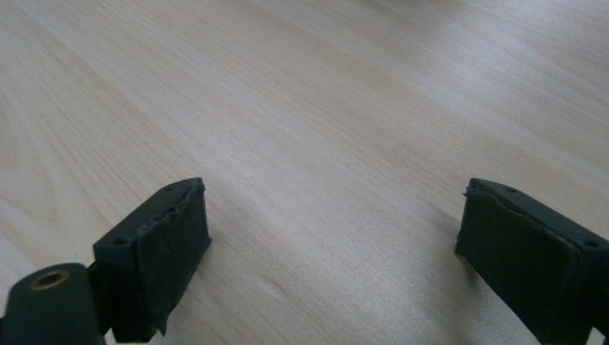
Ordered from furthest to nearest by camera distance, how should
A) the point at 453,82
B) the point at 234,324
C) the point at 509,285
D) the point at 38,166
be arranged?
the point at 453,82 > the point at 38,166 > the point at 234,324 > the point at 509,285

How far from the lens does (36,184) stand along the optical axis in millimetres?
111

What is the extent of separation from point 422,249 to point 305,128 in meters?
0.061

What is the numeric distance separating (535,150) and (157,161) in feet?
0.472

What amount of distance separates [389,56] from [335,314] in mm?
111

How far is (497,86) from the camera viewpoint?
0.441 feet

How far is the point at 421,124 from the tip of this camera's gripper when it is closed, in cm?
4.8

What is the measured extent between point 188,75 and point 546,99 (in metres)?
0.154

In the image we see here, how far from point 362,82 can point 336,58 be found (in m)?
0.018

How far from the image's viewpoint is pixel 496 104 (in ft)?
0.426

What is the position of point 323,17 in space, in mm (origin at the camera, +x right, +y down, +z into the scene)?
(10, -77, 155)

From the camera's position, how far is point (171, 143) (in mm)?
120

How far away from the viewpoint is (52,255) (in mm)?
99

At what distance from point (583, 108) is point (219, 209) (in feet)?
0.500

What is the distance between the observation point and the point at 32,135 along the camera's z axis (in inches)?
4.77

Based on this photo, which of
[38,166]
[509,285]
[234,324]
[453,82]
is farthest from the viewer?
[453,82]

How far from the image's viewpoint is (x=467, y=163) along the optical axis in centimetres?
11.7

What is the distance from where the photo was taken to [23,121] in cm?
12.4

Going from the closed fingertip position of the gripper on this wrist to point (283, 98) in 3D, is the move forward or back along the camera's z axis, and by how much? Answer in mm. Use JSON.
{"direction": "forward", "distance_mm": 19}

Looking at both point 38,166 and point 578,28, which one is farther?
point 578,28

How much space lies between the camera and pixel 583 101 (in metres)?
0.131

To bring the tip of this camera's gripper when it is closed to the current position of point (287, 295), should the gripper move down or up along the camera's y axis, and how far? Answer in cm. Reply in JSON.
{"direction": "down", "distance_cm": 3.1}

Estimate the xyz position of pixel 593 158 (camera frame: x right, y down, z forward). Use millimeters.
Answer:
(110, -5, 118)

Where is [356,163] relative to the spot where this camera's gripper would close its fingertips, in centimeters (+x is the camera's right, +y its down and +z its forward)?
(1.1, -1.0, 0.4)

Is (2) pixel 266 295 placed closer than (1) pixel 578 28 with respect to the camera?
Yes

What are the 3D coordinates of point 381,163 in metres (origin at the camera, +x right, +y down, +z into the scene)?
(0.029, -0.003, 0.117)

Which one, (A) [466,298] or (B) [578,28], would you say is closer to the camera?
(A) [466,298]
